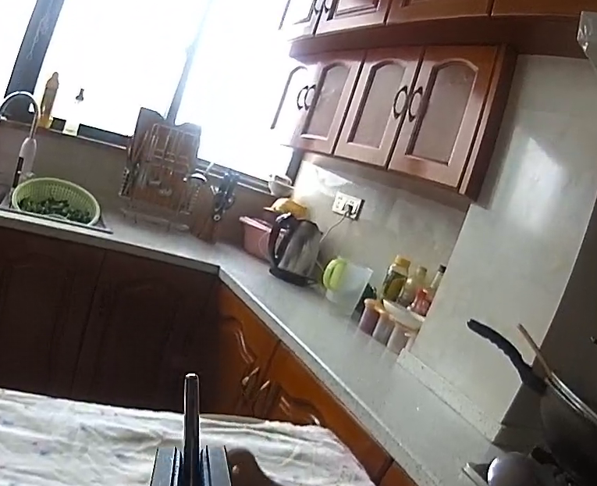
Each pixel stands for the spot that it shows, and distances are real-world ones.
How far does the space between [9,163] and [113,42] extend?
2.358 feet

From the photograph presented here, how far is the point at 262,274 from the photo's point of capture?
64.96 inches

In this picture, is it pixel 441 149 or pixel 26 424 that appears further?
pixel 441 149

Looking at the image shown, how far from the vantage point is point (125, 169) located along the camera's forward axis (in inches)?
71.90

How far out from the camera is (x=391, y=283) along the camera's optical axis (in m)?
1.56

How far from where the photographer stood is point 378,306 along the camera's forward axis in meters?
1.41

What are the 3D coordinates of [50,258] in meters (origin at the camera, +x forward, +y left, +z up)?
(1.268, 0.712, -0.026)

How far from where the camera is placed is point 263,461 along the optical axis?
623mm

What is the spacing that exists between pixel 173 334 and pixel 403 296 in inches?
29.81

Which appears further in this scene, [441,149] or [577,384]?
[441,149]

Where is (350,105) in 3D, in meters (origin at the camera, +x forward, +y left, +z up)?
(1.644, -0.194, 0.480)

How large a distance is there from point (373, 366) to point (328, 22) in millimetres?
1224

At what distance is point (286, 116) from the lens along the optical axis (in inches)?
79.53

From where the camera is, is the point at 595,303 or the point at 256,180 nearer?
the point at 595,303

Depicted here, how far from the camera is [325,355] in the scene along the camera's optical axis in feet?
3.41

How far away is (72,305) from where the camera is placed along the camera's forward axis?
1.33m

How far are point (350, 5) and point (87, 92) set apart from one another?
114.4 centimetres

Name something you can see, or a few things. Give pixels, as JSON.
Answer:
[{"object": "thin flat metal utensil", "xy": [190, 417]}]
